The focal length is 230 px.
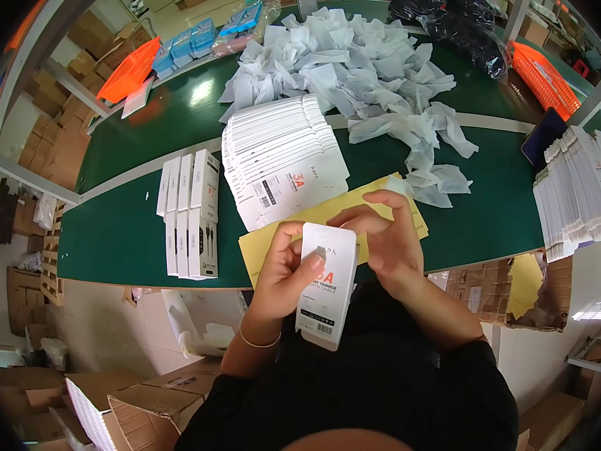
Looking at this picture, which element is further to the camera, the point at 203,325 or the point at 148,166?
the point at 203,325

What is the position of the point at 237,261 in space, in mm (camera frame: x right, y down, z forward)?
(-120, 67, 424)

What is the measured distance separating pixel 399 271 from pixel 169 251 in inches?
14.82

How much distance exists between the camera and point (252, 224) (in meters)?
0.41

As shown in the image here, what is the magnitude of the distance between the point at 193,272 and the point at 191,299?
880mm

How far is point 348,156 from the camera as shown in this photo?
0.42 meters

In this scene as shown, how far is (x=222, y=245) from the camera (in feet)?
1.40

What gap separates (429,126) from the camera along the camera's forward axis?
33.6 cm

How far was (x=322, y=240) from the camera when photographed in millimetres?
242

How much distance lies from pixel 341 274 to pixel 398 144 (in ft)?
1.00

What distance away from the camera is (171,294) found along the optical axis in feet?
3.42

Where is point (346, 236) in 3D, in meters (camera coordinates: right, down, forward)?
(0.046, 0.011, 0.227)

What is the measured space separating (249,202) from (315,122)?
185 millimetres

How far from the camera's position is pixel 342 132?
0.44 m

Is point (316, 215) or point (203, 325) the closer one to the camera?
point (316, 215)

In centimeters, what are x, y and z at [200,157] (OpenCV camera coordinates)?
(-19.5, -13.3, 40.8)

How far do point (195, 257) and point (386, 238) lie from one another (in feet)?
0.98

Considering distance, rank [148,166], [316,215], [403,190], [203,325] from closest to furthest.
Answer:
1. [403,190]
2. [316,215]
3. [148,166]
4. [203,325]

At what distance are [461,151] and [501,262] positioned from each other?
1.575ft

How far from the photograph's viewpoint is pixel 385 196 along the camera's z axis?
21.6cm

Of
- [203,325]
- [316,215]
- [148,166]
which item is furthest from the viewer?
[203,325]

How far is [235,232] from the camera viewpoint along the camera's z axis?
1.372ft
